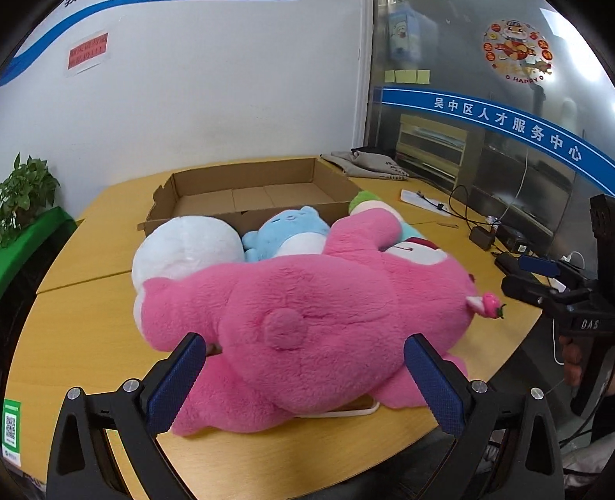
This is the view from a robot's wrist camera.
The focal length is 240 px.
### Can you see the blue plush? (Y/N)
Y

### In the actual world, the big pink plush bear seen at (316, 323) is how far from the spot at (182, 439), in cm? Digits only.
20.5

### Where along the depth axis is the spot at (203, 226), counting from the camera, in cm? Digits only.
28.7

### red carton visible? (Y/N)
N

### please estimate depth for the spot at (334, 133)
Answer in cm. Digits only.
119.2

### How far are the spot at (413, 432) and the empty open cardboard box seen at (250, 191) from each other, in cm? Digits only.
67.5

### Do you think the spot at (432, 210) or the white plush seen at (188, 245) is closer to the camera?
white plush seen at (188, 245)

